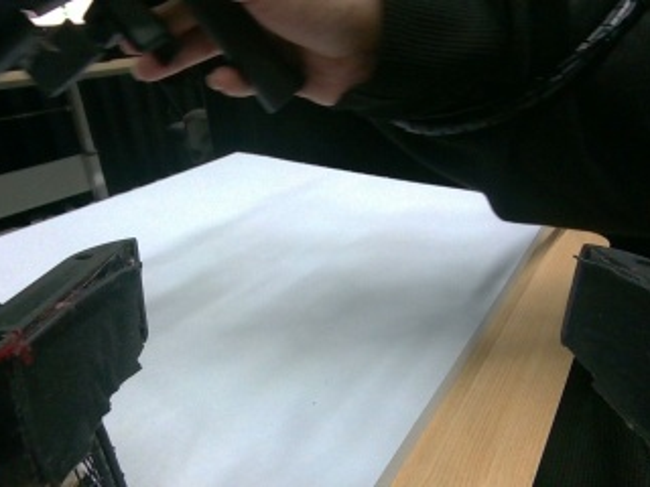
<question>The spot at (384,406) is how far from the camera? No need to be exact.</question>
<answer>10 inches</answer>
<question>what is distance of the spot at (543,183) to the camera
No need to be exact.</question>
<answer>10 inches</answer>
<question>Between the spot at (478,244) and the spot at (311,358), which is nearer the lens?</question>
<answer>the spot at (311,358)</answer>
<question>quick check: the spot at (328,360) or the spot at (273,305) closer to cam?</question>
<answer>the spot at (328,360)</answer>
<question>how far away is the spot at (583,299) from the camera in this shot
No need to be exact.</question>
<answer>3 inches</answer>
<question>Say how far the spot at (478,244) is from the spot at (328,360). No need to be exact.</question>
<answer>8 inches</answer>
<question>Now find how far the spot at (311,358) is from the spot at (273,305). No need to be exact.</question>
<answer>3 inches</answer>
